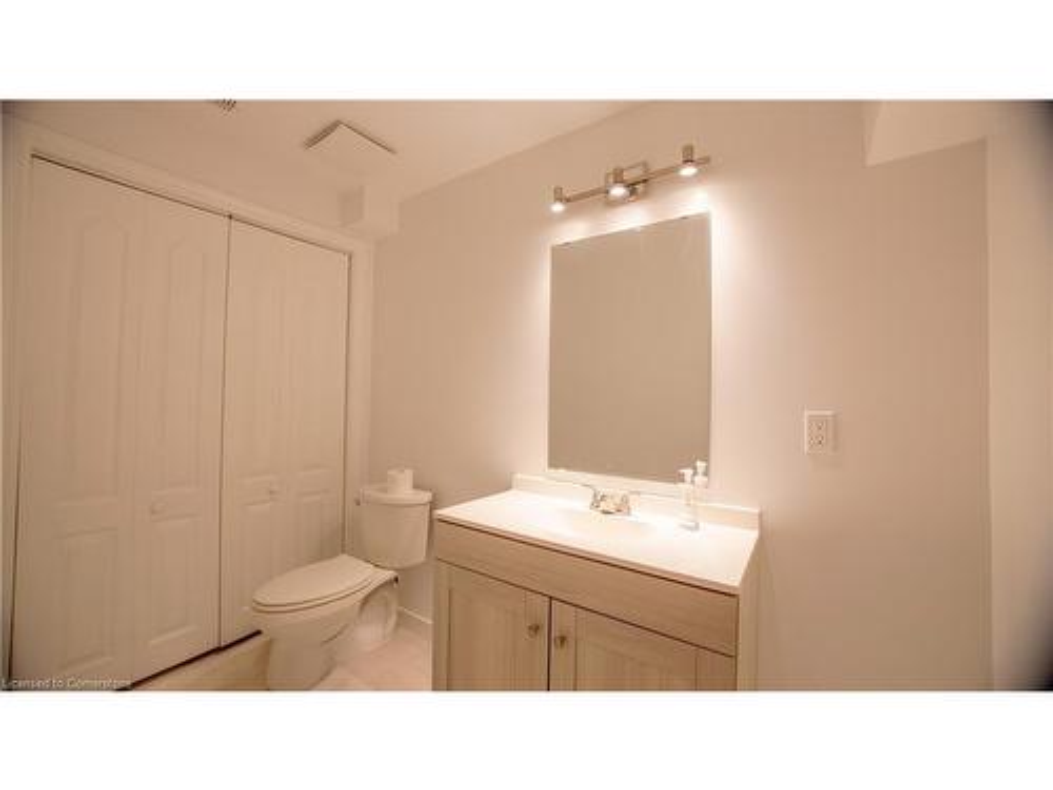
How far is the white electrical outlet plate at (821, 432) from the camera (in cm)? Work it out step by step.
Opposite edges: (819, 410), (819, 454)
Physical size ~ 11.9 cm
Size in the image = 454 - 410 = 44 px
Focal length ~ 360 px
Depth = focal length * physical size / size in the image = 360 * 11.9 / 44 = 97.4 cm
